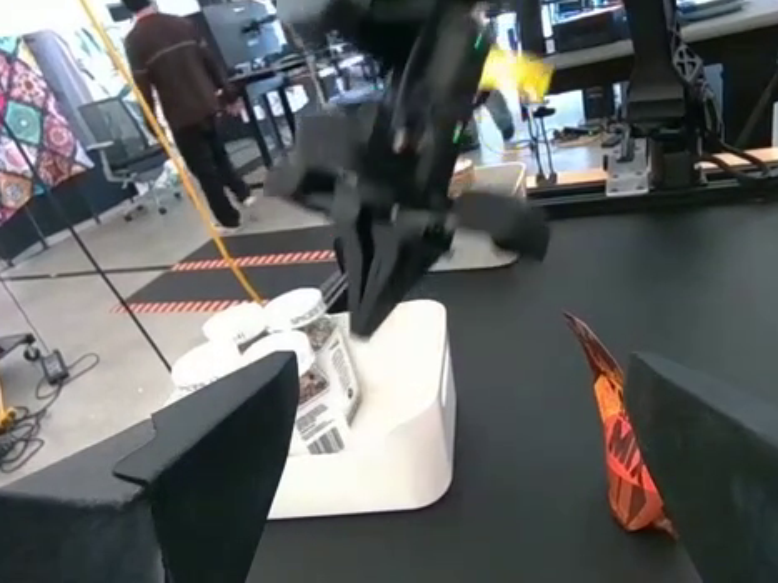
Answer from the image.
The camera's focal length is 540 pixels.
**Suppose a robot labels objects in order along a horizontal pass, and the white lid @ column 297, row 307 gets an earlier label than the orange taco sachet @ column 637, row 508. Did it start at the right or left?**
left

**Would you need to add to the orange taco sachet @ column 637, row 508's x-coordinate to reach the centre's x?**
no

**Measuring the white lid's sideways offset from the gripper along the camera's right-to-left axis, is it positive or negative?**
positive

